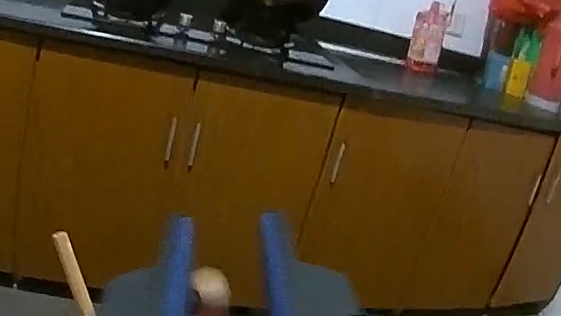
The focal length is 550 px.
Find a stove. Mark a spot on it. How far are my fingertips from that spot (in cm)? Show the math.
Where the fingertips would meet: pixel (225, 232), depth: about 13.1 cm
Stove: pixel (176, 32), depth: about 138.8 cm
Forward = object depth - fingertip depth = 138.8 - 13.1 = 125.7 cm
Right of the fingertips: about -12.8 cm
Down from the fingertips: about -18.2 cm
Total distance = sqrt(forward^2 + right^2 + down^2) = sqrt(125.7^2 + (-12.8)^2 + (-18.2)^2) = 127.7 cm
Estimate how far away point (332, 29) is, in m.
1.904
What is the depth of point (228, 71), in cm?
130.4
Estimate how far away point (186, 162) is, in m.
1.345
